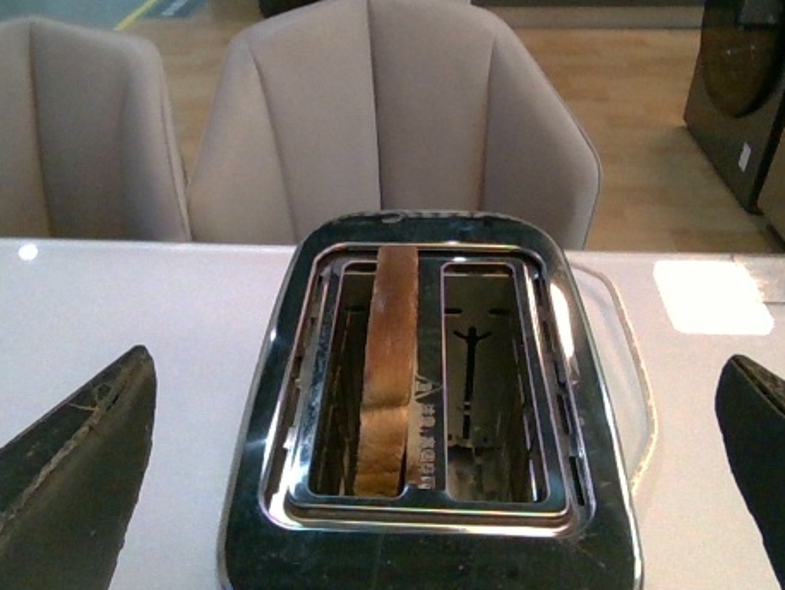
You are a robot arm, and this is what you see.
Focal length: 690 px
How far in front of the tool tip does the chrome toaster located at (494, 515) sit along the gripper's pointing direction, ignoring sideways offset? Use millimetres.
83 millimetres
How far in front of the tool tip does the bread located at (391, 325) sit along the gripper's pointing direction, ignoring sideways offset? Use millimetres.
143 millimetres
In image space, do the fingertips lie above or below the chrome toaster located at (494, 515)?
above
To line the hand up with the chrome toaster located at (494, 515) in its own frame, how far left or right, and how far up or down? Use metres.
right: 0.033 metres, then down: 0.143 metres
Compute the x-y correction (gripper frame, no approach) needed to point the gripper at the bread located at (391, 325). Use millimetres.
left: 3 millimetres, then down: 105 millimetres
